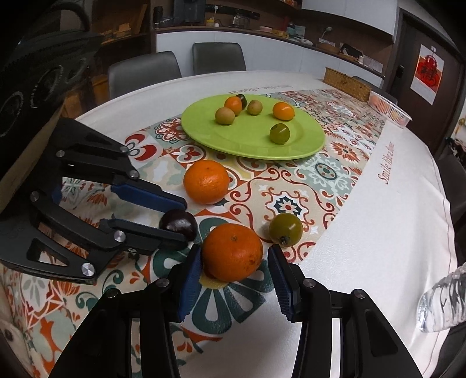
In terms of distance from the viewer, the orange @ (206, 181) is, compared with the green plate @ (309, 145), closer.
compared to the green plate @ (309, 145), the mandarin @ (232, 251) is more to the left in this shot.
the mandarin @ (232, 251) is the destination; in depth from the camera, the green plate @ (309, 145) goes closer
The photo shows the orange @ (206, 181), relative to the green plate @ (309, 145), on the left.
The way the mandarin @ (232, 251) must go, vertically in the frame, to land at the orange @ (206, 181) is up.
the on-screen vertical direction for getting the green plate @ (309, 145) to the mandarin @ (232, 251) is down
